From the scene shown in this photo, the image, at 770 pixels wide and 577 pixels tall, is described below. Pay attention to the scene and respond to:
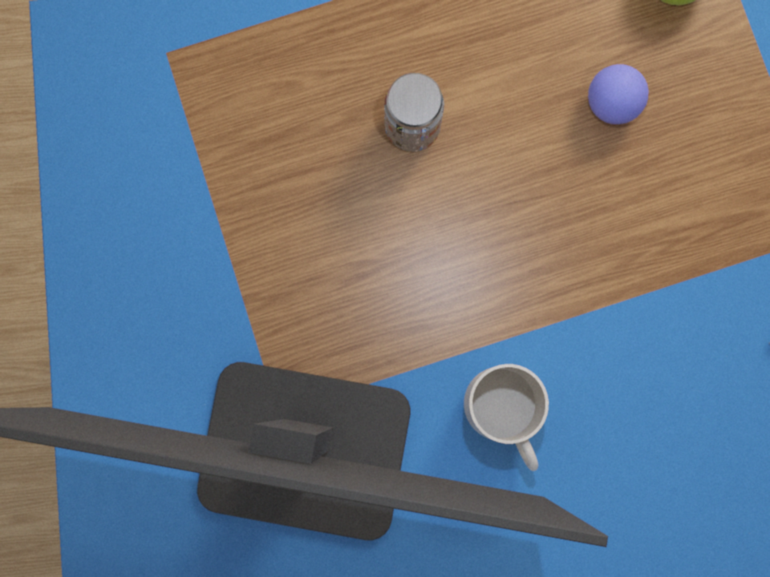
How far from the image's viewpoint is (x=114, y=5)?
4.052 ft

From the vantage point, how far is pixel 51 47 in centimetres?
123.0

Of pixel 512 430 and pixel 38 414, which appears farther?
pixel 512 430

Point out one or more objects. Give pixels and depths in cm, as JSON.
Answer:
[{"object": "jar", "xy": [413, 111], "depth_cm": 111.0}, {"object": "mug", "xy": [508, 407], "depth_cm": 117.8}]

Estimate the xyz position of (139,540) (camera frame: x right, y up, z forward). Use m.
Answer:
(-0.274, -0.281, 1.168)

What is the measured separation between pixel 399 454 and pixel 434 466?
43 millimetres

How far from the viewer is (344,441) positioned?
1168 mm

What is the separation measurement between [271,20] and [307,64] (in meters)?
0.069

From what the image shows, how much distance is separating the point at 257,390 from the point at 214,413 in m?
0.053

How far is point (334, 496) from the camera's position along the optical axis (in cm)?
74.1

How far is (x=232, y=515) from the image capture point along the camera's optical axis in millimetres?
1162

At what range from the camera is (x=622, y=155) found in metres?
1.212

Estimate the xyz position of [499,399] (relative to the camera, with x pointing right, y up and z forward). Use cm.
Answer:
(12.9, -12.5, 117.9)

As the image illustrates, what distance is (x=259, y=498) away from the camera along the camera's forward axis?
1162 millimetres

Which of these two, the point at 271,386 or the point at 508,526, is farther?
the point at 271,386

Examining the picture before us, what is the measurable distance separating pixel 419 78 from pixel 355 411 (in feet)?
1.222

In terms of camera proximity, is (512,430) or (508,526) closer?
(508,526)

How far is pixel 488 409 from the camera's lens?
117.7cm
